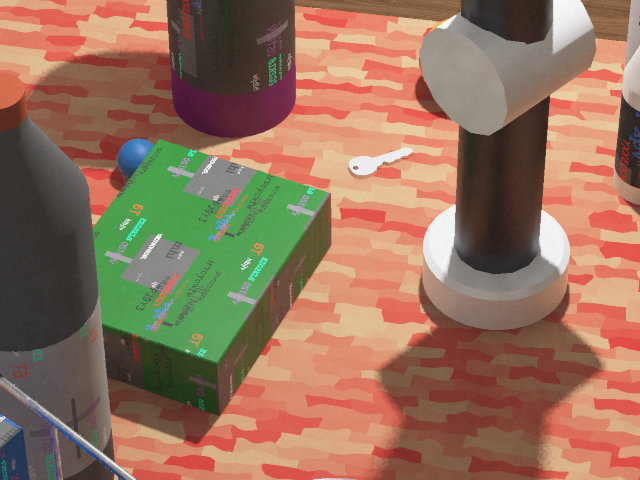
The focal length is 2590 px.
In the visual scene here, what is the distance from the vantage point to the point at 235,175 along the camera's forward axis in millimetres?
1710

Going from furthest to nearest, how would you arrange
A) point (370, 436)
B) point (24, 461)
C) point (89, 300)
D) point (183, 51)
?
point (183, 51) → point (370, 436) → point (89, 300) → point (24, 461)

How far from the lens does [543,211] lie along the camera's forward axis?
170.5 centimetres

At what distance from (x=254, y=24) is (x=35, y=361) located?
371 millimetres

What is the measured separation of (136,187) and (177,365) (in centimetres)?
15.0

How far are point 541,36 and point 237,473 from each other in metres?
0.325

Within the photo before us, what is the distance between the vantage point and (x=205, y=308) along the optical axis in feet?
5.326

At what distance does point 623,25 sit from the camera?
3156 mm

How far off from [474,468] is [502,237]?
0.496 ft

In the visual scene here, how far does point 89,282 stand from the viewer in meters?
1.457

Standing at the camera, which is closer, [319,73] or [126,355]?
[126,355]

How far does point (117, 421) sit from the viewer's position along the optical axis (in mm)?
1623

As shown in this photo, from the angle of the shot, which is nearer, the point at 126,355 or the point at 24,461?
the point at 24,461

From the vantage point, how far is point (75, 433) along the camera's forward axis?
138.6 cm

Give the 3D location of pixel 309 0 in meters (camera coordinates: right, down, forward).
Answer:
(-0.013, -0.295, 3.193)

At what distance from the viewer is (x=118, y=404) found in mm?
1633

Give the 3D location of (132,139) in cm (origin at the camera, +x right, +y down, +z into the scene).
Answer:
(-13.1, -7.0, 180.9)

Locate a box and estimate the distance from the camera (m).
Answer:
(201, 271), 1.647 m
